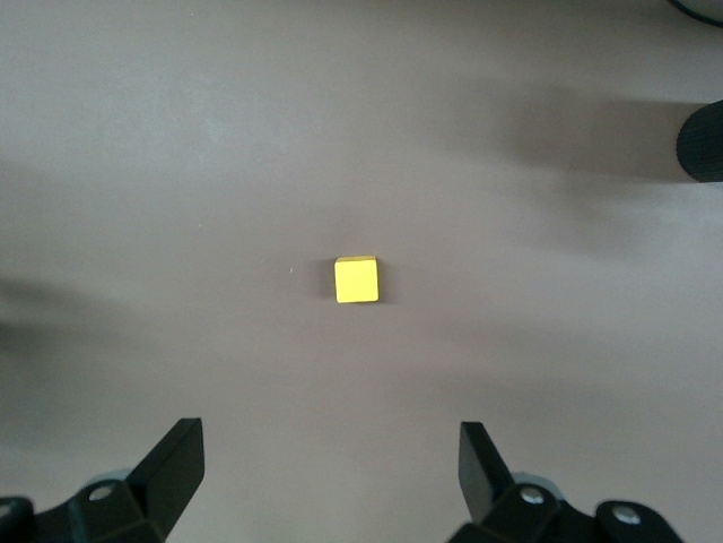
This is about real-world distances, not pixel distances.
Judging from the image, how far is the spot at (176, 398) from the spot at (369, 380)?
268 mm
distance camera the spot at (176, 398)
599 mm
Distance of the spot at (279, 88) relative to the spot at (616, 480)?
689 mm
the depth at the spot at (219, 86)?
541 mm
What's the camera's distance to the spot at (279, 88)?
540 mm
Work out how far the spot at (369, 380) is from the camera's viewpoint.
589 mm
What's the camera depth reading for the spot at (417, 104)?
539 mm
